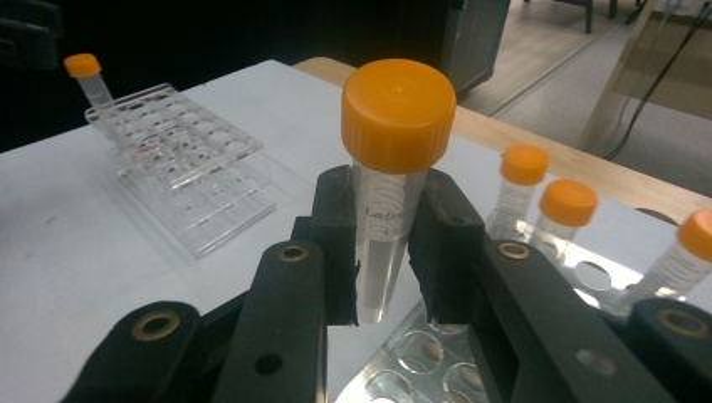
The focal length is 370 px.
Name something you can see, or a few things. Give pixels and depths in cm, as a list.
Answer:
- orange-capped tube (392, 158): 5.9 cm

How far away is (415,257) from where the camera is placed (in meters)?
0.092

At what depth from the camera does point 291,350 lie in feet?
0.166

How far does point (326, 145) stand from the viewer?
0.411 meters

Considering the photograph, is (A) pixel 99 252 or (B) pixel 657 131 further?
(B) pixel 657 131

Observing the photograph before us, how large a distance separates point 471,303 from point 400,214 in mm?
26

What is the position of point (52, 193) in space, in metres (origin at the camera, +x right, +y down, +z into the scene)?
(-0.290, -0.007, 0.347)

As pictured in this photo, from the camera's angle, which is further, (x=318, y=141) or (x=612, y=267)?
(x=318, y=141)

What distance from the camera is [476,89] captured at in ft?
6.812

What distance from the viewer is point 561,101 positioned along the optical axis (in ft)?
6.535

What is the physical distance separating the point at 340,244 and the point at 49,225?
35.8 cm

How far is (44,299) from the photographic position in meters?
0.263

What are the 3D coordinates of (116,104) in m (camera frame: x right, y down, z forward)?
(-0.208, -0.084, 0.316)

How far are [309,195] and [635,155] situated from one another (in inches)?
69.29

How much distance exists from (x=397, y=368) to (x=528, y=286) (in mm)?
108

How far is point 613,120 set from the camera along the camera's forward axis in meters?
1.392

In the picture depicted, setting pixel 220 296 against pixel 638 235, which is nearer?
pixel 220 296

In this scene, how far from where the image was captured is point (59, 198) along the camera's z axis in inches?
13.47
